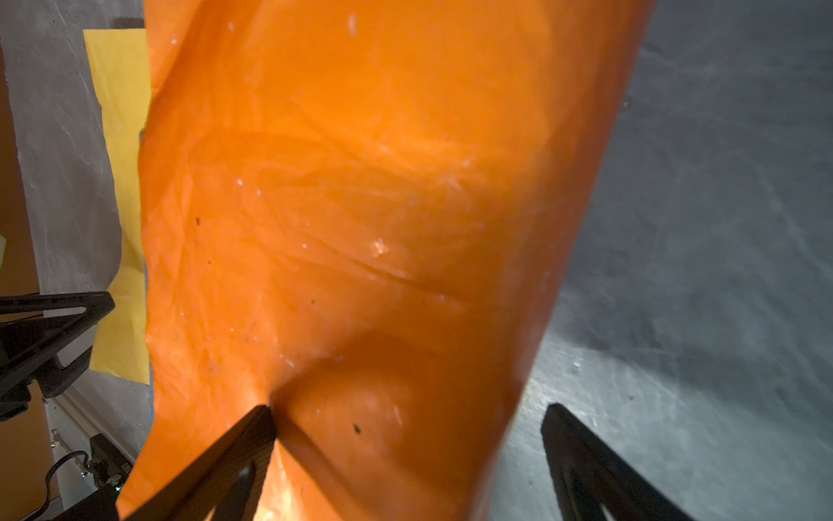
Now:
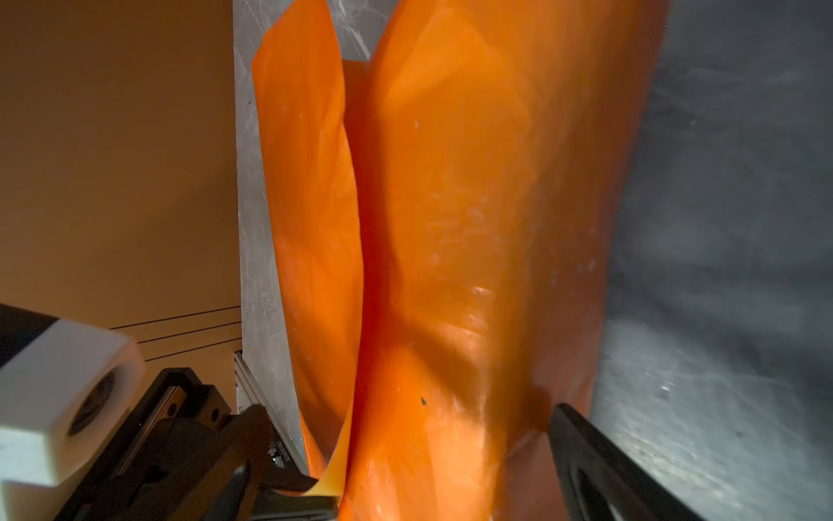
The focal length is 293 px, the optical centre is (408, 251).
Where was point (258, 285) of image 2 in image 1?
[70, 265]
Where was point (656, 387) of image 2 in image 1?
[568, 364]
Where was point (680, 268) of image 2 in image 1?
[600, 252]
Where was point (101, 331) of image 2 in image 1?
moved
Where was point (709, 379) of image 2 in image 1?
[613, 353]
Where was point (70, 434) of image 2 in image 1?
out of view
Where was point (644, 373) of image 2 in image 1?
[560, 352]
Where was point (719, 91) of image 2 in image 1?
[650, 74]
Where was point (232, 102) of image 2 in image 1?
out of view
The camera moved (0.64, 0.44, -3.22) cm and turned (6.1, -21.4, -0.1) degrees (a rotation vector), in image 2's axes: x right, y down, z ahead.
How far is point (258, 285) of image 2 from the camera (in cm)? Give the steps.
Match in image 1: (70, 265)
Lens distortion: small
Corrected for the turn = (70, 265) rotated by (-6.1, 21.4, 0.1) degrees = (253, 289)
Parallax in x = 253 - 258 = -5 px, too small to triangulate
Depth by eye ≈ 50.4 cm
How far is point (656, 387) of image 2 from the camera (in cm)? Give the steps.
Match in image 1: (568, 364)
Lens distortion: small
Corrected for the turn = (568, 364) rotated by (-6.1, 21.4, 0.1) degrees = (777, 455)
Parallax in x = 777 - 656 = 121 px
Pixels from centre = 777 - 408 = 369 px
Depth = (focal length * move right - pixels from centre * move ahead) / parallax = (293 * 0.64 - 369 * (-3.22)) / 121 = (187.52 - (-1188.18)) / 121 = 1375.7 / 121 = 11.4 cm
